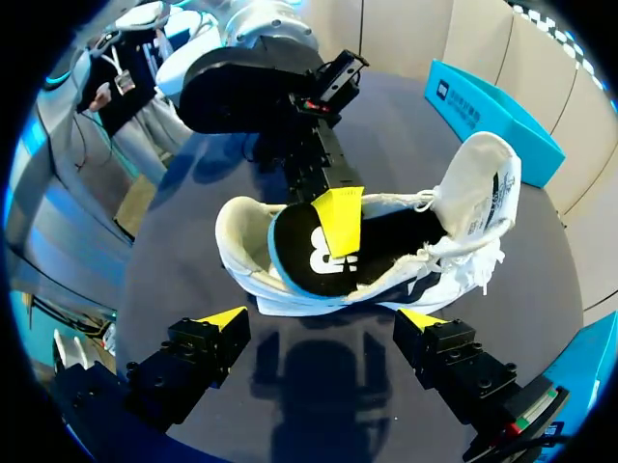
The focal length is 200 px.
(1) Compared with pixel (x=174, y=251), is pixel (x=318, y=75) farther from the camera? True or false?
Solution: false
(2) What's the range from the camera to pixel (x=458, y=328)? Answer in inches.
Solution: 2.7 inches
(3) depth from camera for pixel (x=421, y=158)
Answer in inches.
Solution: 12.1 inches
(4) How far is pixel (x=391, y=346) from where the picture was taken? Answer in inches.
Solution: 6.9 inches
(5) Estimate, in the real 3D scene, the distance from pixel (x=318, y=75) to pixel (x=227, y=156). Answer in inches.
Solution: 10.9 inches
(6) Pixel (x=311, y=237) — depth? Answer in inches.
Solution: 4.6 inches
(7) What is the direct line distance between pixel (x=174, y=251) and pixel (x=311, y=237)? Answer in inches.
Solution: 9.1 inches
